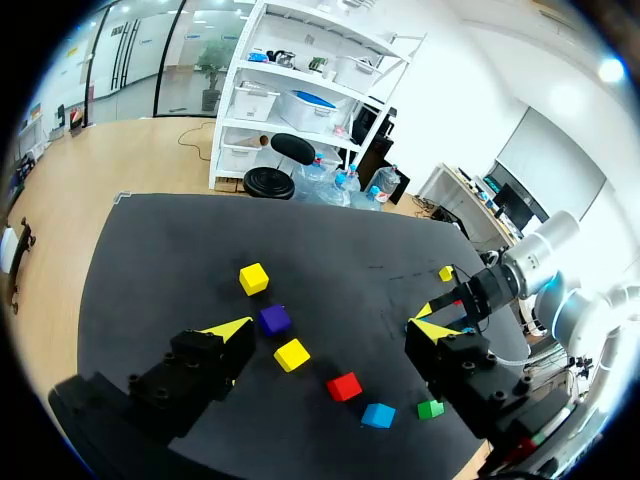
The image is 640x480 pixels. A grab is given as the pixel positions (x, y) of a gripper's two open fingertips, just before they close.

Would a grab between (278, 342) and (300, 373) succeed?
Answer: Yes

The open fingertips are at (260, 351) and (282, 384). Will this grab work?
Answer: No

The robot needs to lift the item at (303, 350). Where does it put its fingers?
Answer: [[266, 372], [309, 342]]

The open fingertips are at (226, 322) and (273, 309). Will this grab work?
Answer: No

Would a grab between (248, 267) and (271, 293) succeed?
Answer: Yes

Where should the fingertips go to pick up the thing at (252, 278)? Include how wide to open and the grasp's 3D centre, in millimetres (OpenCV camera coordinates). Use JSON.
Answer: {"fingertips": [[232, 292], [270, 273]], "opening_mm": 67, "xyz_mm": [-112, 56, 287]}

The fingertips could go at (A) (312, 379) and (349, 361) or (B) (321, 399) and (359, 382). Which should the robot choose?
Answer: B

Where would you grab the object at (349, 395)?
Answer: [[325, 365], [355, 407]]

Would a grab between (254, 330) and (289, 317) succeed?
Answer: Yes

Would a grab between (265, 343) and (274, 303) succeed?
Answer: Yes

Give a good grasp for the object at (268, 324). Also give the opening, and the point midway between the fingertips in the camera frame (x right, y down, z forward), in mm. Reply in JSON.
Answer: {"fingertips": [[244, 310], [301, 330]], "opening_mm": 82, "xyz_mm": [-76, 103, 262]}

